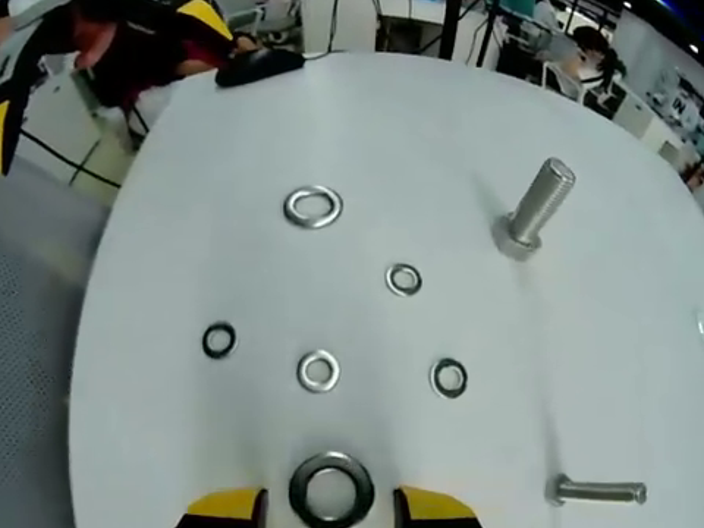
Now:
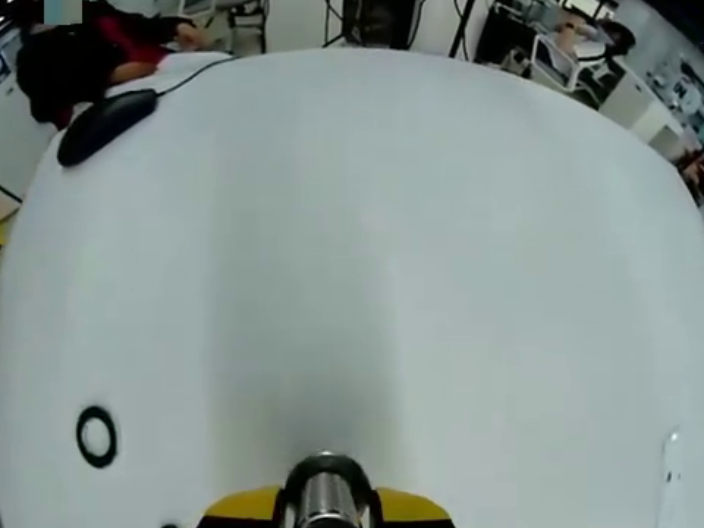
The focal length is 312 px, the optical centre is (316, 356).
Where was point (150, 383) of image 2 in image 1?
[374, 175]
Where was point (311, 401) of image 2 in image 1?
[490, 197]
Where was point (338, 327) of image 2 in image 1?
[491, 170]
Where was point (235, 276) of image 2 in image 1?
[422, 140]
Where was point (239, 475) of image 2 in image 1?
[459, 228]
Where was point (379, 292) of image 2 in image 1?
[505, 163]
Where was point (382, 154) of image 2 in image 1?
[480, 112]
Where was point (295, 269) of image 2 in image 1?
[457, 144]
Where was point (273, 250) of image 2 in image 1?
[441, 134]
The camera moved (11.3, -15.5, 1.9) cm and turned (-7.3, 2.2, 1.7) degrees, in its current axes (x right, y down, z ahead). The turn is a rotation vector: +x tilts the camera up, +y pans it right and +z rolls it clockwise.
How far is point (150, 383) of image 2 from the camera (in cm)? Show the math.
Same point in image 1: (374, 175)
Lens distortion: too large to triangulate
Estimated depth ≈ 14.3 cm
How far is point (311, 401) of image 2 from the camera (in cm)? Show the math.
Same point in image 1: (490, 197)
Lens distortion: too large to triangulate
Estimated depth ≈ 14.1 cm
